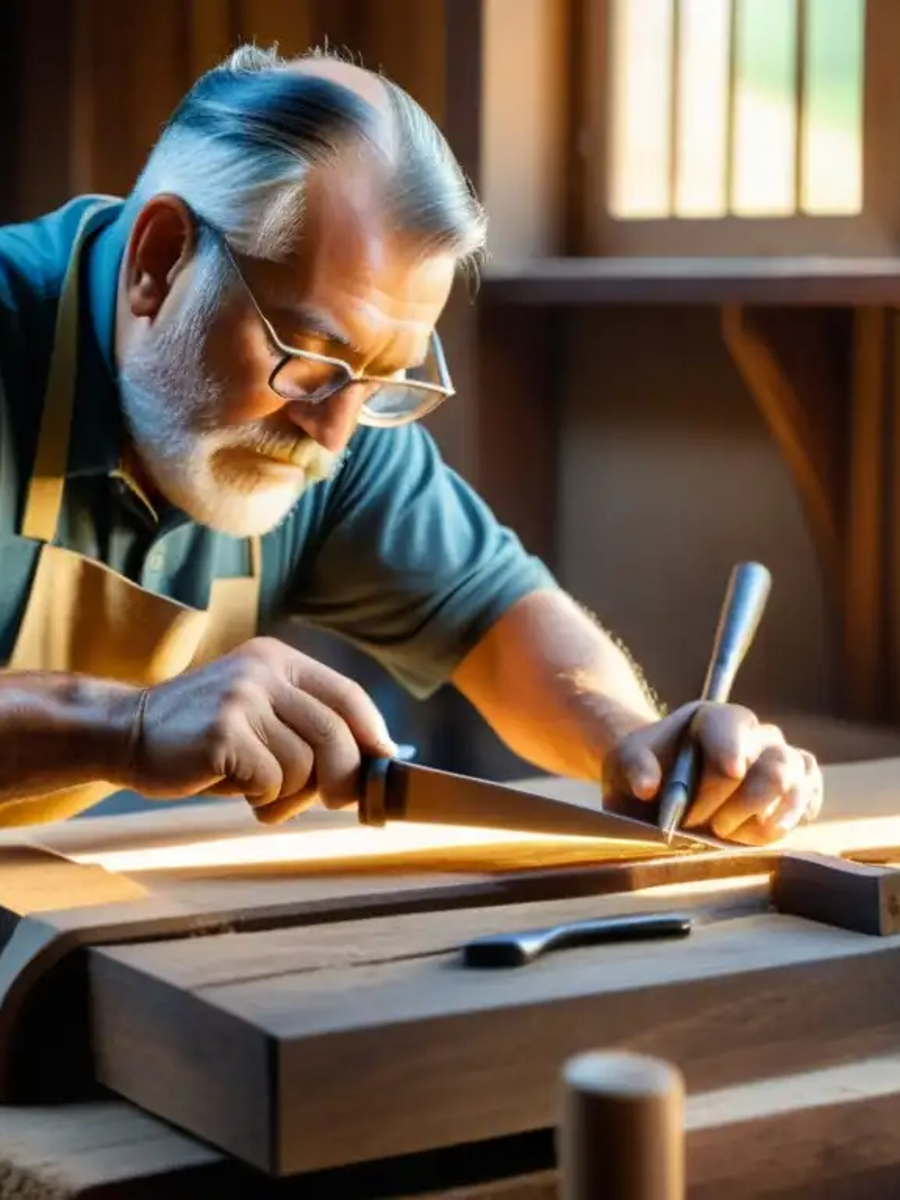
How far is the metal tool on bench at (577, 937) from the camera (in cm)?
169.1
